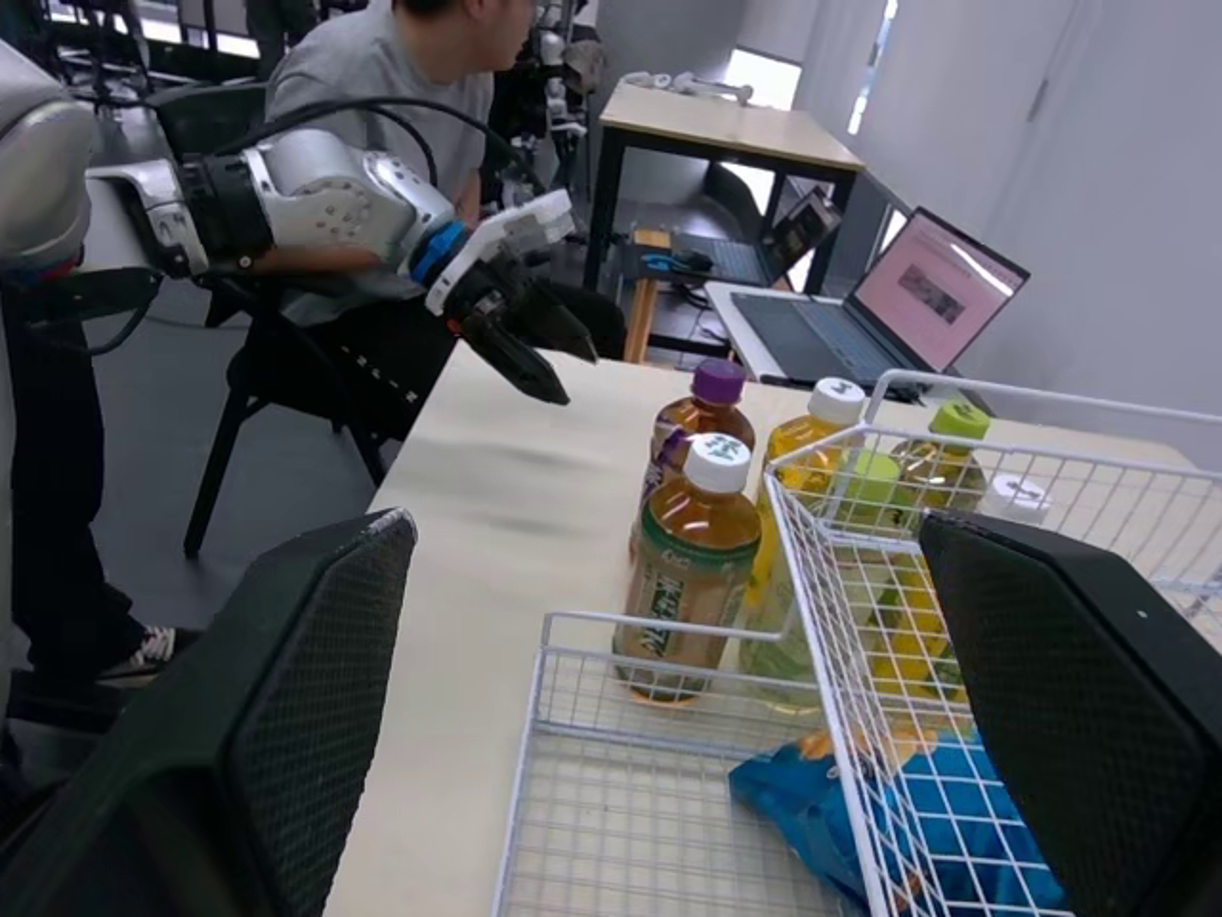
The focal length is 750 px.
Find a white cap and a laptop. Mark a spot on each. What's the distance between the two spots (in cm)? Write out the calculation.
White cap: at (718, 459), depth ≈ 35.3 cm
Laptop: at (936, 287), depth ≈ 120.7 cm
Offset across the image ≈ 54.9 cm
Depth offset = 120.7 − 35.3 = 85.4 cm
Total distance = √(offset across the image² + depth offset²) = √(54.9² + 85.4²) = 101.5 cm
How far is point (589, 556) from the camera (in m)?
0.500
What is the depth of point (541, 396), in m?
0.513
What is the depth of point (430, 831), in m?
0.327
